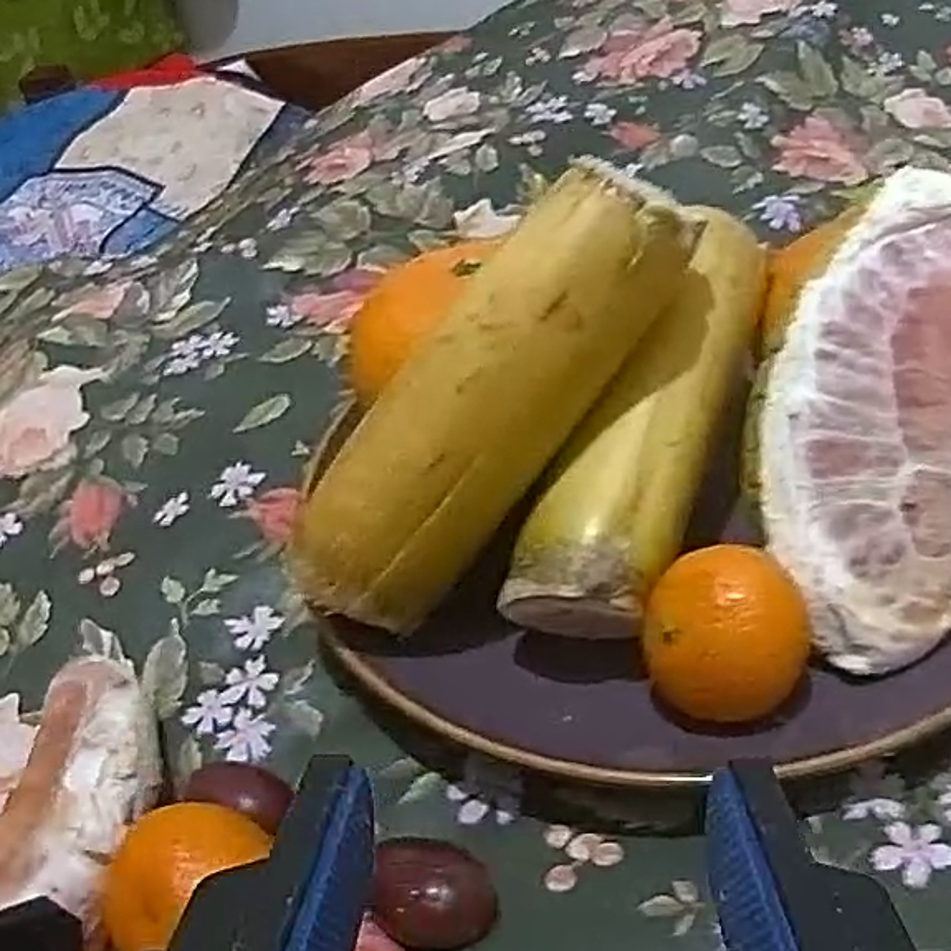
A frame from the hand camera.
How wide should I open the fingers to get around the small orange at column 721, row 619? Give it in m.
0.032 m
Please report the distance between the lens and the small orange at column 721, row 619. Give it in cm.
18.5 cm
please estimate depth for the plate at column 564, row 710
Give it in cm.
20.6 cm
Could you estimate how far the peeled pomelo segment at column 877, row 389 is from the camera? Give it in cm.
20.2 cm
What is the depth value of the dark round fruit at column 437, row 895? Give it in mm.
176 mm
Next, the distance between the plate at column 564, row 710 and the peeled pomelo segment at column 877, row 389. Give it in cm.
9.2 cm
